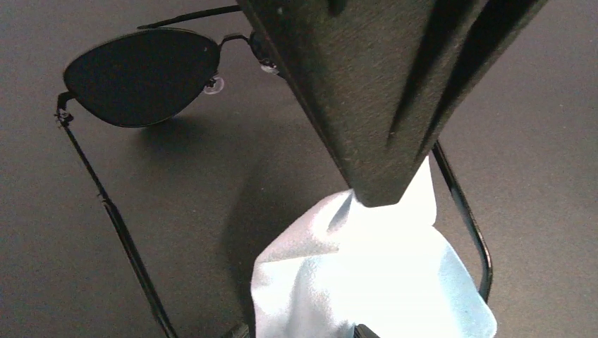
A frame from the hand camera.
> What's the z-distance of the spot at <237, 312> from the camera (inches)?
5.1 in.
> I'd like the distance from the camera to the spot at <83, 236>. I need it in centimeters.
13.5 cm.
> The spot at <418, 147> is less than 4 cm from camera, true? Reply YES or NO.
NO.
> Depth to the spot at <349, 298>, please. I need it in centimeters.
9.9 cm.
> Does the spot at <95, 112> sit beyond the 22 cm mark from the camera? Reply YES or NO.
NO.
